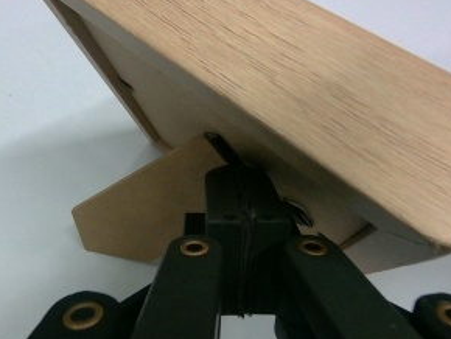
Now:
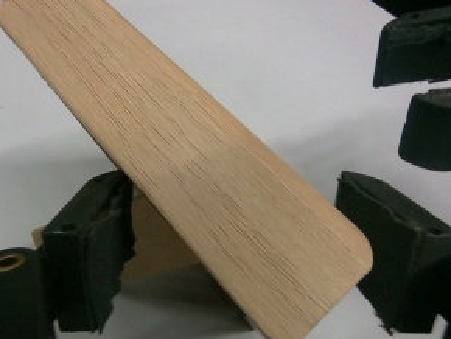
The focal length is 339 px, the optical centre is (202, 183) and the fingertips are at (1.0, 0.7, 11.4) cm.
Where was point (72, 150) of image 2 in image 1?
[93, 127]
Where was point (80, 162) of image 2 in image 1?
[104, 138]
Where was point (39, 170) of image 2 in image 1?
[63, 152]
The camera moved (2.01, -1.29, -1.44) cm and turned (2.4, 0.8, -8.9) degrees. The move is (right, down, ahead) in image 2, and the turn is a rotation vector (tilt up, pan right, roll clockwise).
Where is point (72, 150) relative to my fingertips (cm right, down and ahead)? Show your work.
Same point in image 1: (93, 127)
Lens distortion: small
Without the rotation = (93, 127) rotated by (-2.4, -0.8, 8.9) degrees = (97, 125)
Parallax in x = 97 - 72 = 25 px
Pixels from centre = 97 - 202 = -105 px
Depth = (focal length * move right - pixels from centre * move ahead) / parallax = (339 * 2.01 - (-105) * (-1.44)) / 25 = (681.39 - 151.2) / 25 = 530.19 / 25 = 21.2 cm
Right of the camera = (x - centre x) * depth / focal length = (72 - 202) * 21.2 / 339 = -8.1 cm
Down from the camera = (y - centre y) * depth / focal length = (150 - 183) * 21.2 / 339 = -2.1 cm
From the fingertips = (right, down, depth) - fingertips = (-8.1, -2.1, 21.2) - (1.0, 0.7, 11.4) = (-9.1, -2.8, 9.8) cm
Between the fingers? no
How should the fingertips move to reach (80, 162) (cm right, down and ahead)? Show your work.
Same point in image 1: (104, 138)
Lens distortion: small
Without the rotation = (104, 138) rotated by (-2.4, -0.8, 8.9) degrees = (106, 137)
Parallax in x = 106 - 80 = 26 px
Pixels from centre = 106 - 202 = -96 px
Depth = (focal length * move right - pixels from centre * move ahead) / parallax = (339 * 2.01 - (-96) * (-1.44)) / 26 = (681.39 - 138.24) / 26 = 543.15 / 26 = 20.9 cm
Right of the camera = (x - centre x) * depth / focal length = (80 - 202) * 20.9 / 339 = -7.5 cm
Down from the camera = (y - centre y) * depth / focal length = (162 - 183) * 20.9 / 339 = -1.3 cm
From the fingertips = (right, down, depth) - fingertips = (-7.5, -1.3, 20.9) - (1.0, 0.7, 11.4) = (-8.5, -2.0, 9.5) cm
Between the fingers? no
